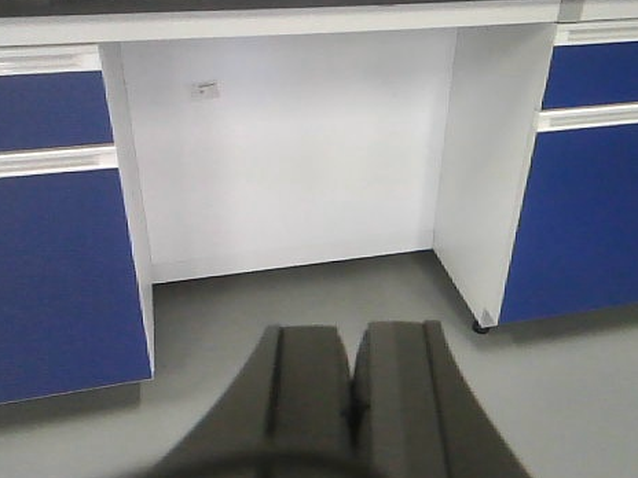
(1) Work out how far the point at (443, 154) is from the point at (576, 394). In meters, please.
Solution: Around 0.563 m, point to point.
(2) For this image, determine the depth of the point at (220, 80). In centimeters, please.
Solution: Roughly 128.7 cm from the viewpoint.
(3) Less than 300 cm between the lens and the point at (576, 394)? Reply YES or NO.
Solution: YES
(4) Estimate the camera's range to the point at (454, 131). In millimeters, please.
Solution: Looks like 1403 mm.
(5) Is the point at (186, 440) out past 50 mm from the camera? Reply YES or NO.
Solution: YES
